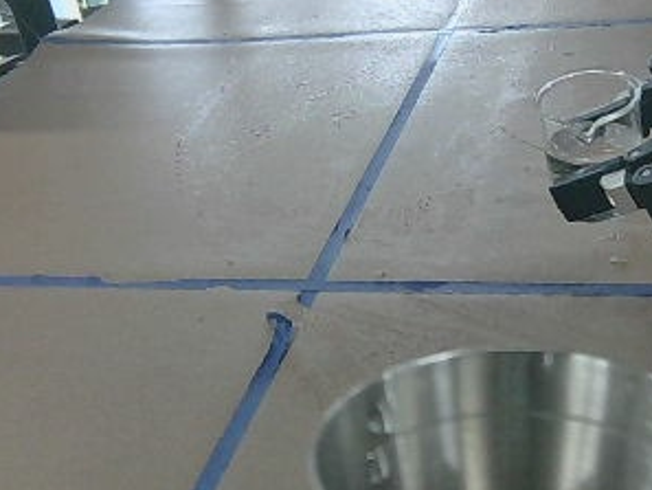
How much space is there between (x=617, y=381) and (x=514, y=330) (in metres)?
0.246

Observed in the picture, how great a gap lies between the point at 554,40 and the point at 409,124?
182 mm

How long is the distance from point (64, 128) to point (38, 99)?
8.0 centimetres

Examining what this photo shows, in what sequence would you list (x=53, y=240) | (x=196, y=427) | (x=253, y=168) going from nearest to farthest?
(x=196, y=427), (x=53, y=240), (x=253, y=168)

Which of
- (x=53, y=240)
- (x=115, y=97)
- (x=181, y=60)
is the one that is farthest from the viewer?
(x=181, y=60)

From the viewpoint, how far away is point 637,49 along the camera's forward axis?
30.78 inches

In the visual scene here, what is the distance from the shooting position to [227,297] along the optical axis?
0.570 metres

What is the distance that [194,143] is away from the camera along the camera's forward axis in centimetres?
76.4

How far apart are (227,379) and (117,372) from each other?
6.1 cm

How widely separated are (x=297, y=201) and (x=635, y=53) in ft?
1.011

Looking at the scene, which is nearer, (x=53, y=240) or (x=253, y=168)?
(x=53, y=240)

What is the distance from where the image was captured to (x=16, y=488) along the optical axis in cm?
46.6

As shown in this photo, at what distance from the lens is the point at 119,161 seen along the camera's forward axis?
0.758 metres

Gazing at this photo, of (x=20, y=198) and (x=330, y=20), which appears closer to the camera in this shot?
(x=20, y=198)

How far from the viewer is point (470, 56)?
0.823m

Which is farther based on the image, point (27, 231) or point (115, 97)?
point (115, 97)

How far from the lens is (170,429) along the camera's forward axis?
1.579ft

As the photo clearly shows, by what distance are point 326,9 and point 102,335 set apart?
523 mm

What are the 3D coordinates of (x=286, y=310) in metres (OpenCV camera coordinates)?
(-0.021, 0.035, 0.549)

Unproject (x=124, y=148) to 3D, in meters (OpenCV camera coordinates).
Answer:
(-0.148, -0.072, 0.776)

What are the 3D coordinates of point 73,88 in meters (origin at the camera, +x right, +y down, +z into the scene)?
(-0.215, -0.134, 0.901)

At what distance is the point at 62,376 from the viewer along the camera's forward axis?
534 millimetres

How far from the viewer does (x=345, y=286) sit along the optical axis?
0.561 metres
